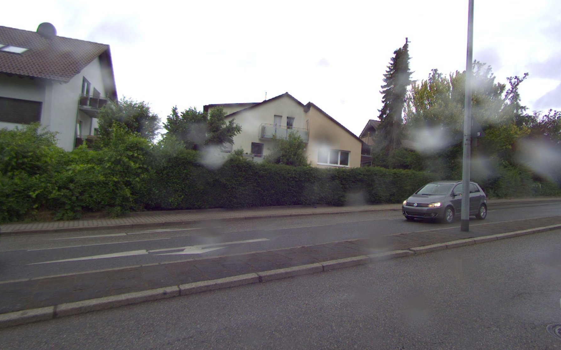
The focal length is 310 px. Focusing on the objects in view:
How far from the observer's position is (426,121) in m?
26.6

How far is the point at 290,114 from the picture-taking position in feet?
98.7

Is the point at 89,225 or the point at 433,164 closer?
the point at 89,225

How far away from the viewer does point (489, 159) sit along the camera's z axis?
1184 inches

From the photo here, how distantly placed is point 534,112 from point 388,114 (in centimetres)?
1947

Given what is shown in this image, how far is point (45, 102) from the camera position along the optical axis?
17.7m

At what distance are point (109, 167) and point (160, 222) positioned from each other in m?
3.26

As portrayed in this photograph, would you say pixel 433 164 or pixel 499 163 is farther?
pixel 499 163

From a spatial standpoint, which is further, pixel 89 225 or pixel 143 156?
pixel 143 156

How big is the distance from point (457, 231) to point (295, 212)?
7439 millimetres

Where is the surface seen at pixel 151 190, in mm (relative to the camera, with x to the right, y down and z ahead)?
(-5386, 625, 12824)

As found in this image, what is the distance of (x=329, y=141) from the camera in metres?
29.2

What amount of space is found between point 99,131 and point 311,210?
11110 mm

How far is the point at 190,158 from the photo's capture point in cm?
1395

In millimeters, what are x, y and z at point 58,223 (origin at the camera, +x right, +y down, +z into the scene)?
(-7291, 1524, 10074)

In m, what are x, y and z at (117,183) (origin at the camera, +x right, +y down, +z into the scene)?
(-6.34, 0.32, 11.93)

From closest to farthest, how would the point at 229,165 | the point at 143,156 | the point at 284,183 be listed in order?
the point at 143,156
the point at 229,165
the point at 284,183

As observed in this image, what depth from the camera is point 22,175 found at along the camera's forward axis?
11.0 metres

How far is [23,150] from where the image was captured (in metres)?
11.1

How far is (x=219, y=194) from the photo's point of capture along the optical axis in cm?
1463

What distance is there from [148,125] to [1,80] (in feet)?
30.4

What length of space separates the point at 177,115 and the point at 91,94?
313 inches

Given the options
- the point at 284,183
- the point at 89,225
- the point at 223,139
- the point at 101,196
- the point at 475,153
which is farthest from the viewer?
the point at 475,153
